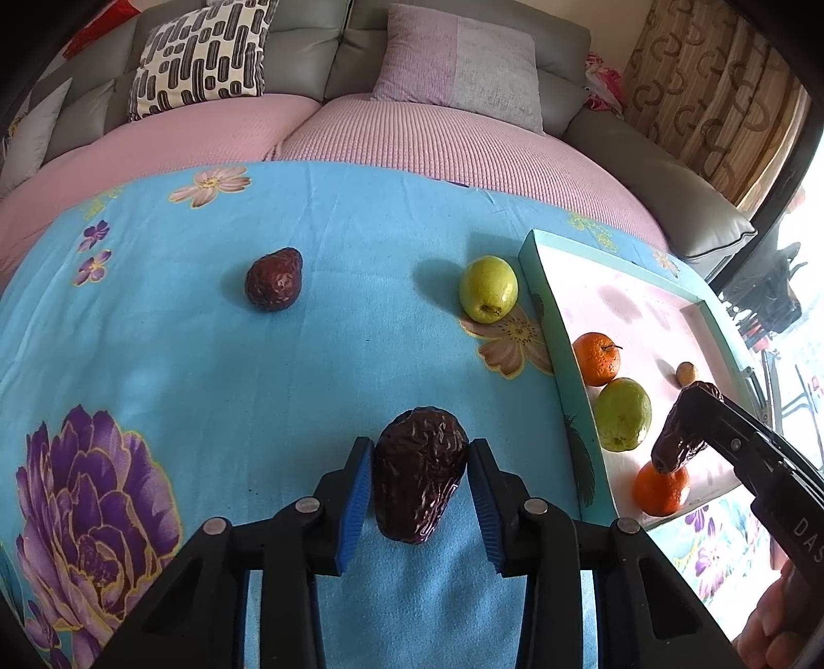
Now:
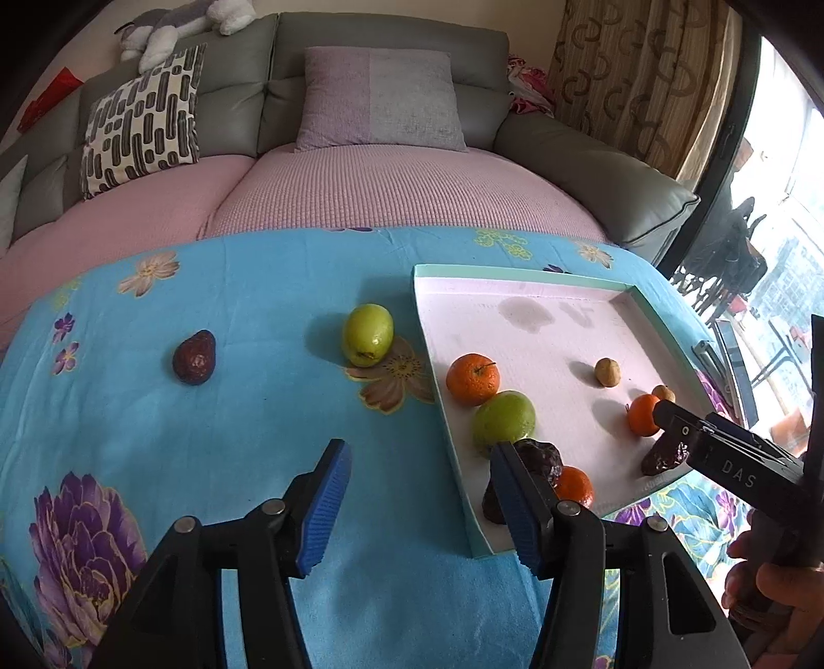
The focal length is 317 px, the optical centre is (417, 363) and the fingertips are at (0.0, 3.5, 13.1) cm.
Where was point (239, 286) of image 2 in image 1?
[328, 211]
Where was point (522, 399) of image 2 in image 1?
[640, 387]
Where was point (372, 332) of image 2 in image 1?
[503, 285]
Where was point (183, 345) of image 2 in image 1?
[265, 260]
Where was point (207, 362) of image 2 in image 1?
[295, 284]
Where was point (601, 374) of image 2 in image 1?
[683, 377]
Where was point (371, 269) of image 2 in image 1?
[478, 224]
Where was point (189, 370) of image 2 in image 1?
[271, 290]
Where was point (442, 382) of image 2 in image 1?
[573, 355]
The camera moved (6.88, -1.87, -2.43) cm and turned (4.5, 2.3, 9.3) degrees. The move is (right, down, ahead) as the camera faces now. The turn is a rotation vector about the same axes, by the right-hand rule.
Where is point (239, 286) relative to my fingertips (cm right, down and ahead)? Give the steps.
Match in image 1: (328, 211)
Lens distortion: too large to triangulate
Depth ~ 25.9 cm
Right of the camera ~ -16.9 cm
Down from the camera ~ -7.3 cm
From the fingertips = (right, down, depth) - fingertips = (-16.9, -7.3, 25.9) - (0.0, 3.5, 13.1) = (-16.9, -10.8, 12.8) cm
Between the fingers? no
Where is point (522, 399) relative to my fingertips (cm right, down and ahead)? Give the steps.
Match in image 1: (640, 387)
Lens distortion: too large to triangulate
Depth ~ 19.0 cm
Right of the camera ~ 6.6 cm
Down from the camera ~ 2.2 cm
From the fingertips = (right, down, depth) - fingertips = (6.6, 2.2, 19.0) - (0.0, 3.5, 13.1) = (6.6, -1.3, 5.9) cm
Between the fingers? no
